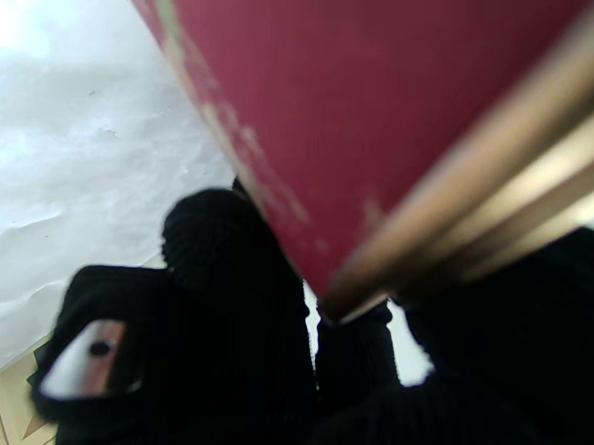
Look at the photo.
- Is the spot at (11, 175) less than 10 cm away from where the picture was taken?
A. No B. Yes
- A.
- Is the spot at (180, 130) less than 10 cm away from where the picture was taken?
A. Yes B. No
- B.
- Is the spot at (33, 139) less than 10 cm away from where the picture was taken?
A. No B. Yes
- A.
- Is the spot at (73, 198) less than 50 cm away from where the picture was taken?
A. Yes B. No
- A.
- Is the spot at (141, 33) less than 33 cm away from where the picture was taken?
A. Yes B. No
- A.
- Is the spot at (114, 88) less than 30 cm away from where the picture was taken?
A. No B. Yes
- B.
